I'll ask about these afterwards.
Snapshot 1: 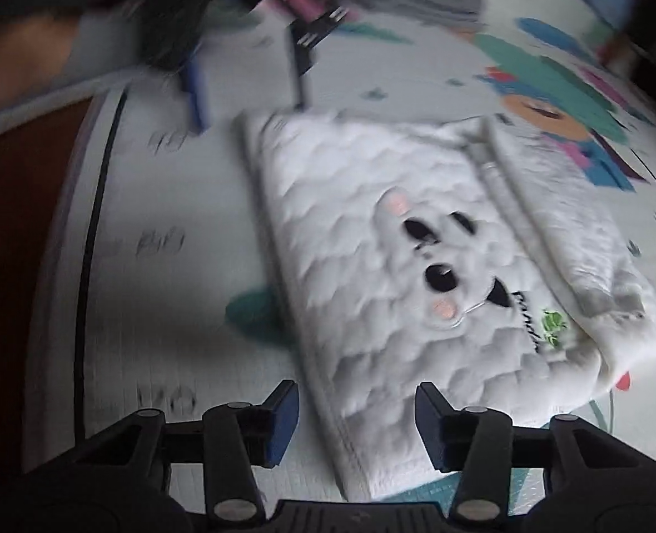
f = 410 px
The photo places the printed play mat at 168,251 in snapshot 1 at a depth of 239 mm.
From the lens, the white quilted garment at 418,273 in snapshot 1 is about 251 mm away.
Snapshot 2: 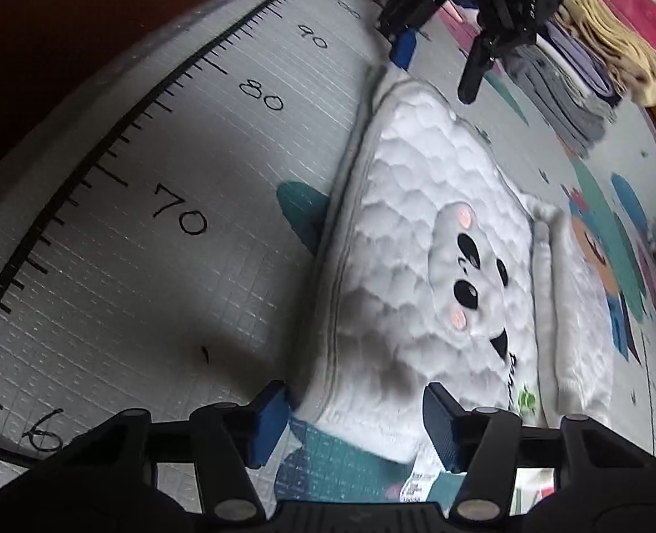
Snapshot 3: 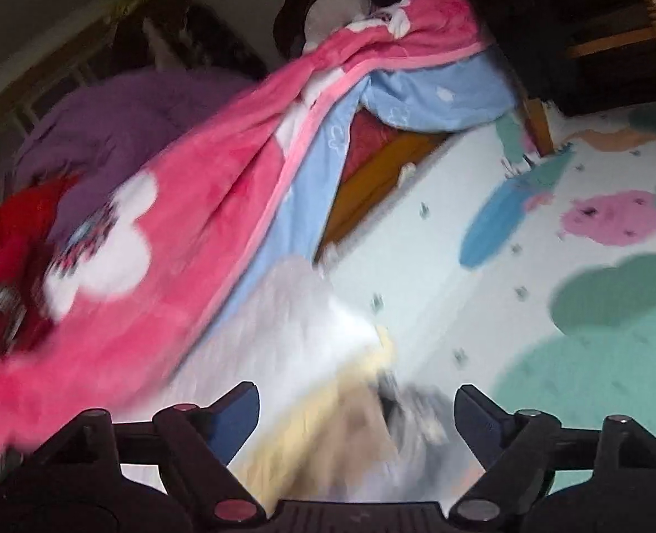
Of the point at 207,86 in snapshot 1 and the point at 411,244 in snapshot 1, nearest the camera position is the point at 411,244 in snapshot 1.
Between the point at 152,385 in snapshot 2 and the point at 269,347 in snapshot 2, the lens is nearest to the point at 152,385 in snapshot 2.
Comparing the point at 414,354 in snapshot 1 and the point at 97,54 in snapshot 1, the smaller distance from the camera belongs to the point at 414,354 in snapshot 1.
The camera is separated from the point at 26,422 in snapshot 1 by 159 mm.
